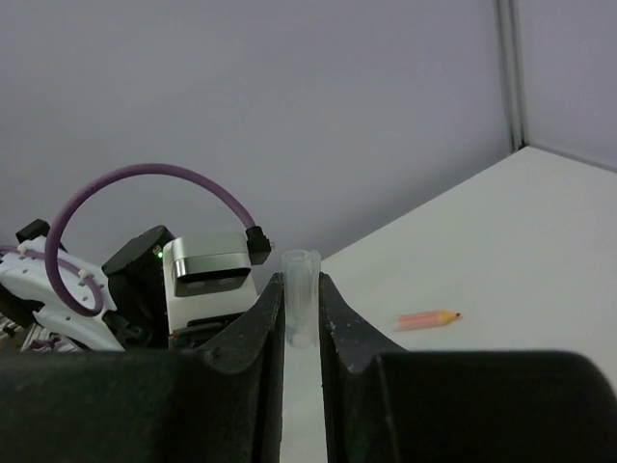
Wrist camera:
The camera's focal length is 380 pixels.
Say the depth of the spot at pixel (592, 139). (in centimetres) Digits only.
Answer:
69.3
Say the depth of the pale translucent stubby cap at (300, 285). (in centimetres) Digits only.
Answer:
14.2
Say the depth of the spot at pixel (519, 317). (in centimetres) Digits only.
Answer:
50.7
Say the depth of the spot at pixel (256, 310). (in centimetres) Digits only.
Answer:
10.7
